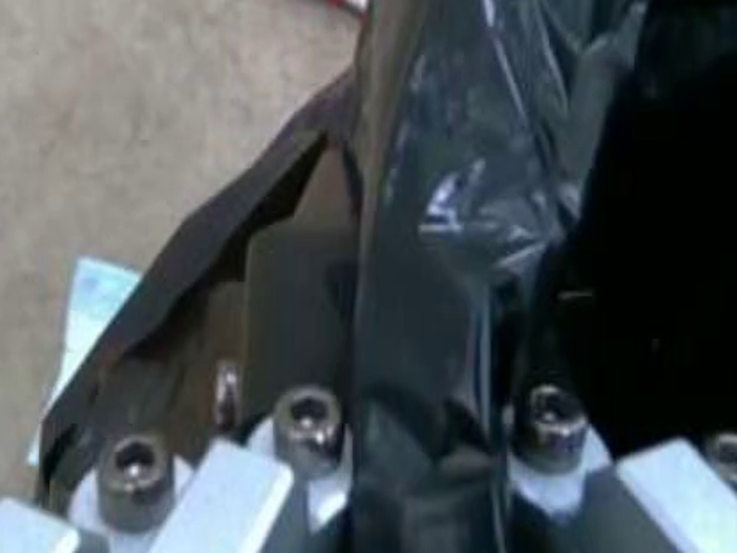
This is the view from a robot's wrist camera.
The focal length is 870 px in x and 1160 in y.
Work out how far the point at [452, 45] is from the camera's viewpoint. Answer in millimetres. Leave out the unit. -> 102
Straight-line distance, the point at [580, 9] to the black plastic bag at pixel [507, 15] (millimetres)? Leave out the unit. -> 10
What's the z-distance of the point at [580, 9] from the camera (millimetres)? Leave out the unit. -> 106
